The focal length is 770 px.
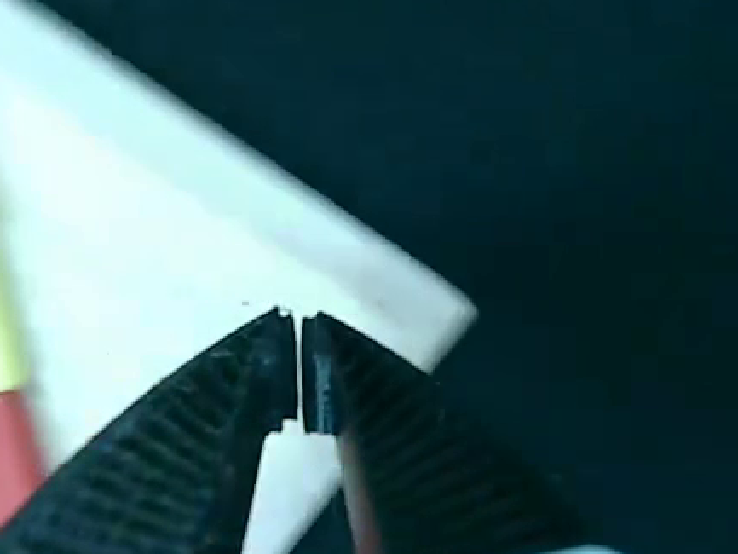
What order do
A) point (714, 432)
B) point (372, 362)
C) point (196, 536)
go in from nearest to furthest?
1. point (196, 536)
2. point (372, 362)
3. point (714, 432)

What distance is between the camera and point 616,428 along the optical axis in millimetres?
157

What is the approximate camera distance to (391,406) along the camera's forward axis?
10.7 centimetres

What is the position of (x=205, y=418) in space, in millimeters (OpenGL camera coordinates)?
(-22, -19, -103)

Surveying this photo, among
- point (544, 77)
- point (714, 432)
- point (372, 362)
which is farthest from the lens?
point (714, 432)

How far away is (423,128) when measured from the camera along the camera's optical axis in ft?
0.46

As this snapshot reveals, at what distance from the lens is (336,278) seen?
14.4cm

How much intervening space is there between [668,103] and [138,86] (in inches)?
3.71

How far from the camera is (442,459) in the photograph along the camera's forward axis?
9.7cm

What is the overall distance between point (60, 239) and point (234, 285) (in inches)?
1.29

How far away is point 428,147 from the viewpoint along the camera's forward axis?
140 millimetres

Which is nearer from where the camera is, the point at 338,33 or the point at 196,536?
the point at 196,536

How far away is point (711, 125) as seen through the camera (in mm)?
141

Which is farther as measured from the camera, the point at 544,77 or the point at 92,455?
the point at 544,77

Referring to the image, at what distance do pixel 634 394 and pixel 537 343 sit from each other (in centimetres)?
2.2

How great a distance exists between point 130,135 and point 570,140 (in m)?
0.08

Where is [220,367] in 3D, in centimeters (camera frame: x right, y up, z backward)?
(-2.2, -1.3, -11.4)

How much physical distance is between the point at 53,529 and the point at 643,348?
0.364ft

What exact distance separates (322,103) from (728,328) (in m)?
0.09

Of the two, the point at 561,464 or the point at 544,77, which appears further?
the point at 561,464

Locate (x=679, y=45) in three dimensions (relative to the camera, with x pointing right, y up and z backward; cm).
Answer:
(5.5, 4.1, -13.6)

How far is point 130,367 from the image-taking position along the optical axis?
14.9 cm

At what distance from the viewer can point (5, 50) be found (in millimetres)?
129
